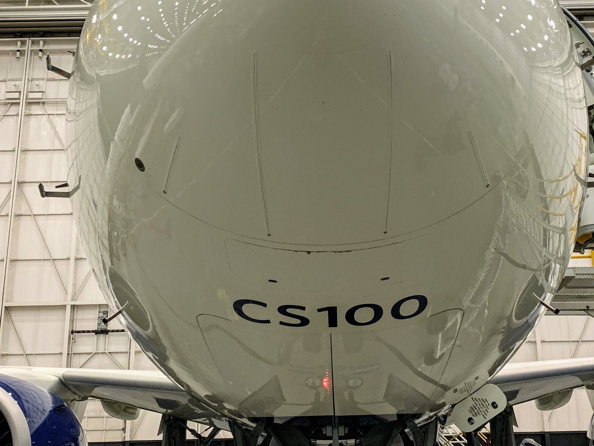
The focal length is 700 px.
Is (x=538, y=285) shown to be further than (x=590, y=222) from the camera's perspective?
No

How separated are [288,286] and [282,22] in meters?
0.85

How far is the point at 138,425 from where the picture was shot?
18.6m

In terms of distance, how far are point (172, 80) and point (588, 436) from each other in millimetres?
6077

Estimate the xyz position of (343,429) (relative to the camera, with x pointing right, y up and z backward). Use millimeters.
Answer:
(250, -1092, -3721)

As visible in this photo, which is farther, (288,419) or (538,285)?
(288,419)

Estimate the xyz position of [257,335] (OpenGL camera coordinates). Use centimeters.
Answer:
(-14, -40, -254)

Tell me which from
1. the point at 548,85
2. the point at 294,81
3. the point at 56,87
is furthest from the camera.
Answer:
the point at 56,87

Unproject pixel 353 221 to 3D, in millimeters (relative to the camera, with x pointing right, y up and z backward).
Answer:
(171, 5, -2093)

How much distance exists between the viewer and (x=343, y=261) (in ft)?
7.22

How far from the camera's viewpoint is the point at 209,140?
80.0 inches

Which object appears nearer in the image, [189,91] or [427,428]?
[189,91]

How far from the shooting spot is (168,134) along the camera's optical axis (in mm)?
2100

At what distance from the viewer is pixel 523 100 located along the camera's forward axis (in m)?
2.13

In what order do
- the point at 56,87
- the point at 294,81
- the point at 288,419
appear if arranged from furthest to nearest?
1. the point at 56,87
2. the point at 288,419
3. the point at 294,81

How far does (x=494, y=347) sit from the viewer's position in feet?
9.51

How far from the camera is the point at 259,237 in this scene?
85.2 inches

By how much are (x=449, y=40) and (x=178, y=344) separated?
1550mm

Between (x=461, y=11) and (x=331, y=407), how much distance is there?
1.77m

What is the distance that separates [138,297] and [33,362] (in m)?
17.5

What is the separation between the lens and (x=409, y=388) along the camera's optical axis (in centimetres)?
291

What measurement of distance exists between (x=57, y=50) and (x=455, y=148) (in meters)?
20.8

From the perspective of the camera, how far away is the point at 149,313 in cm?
270
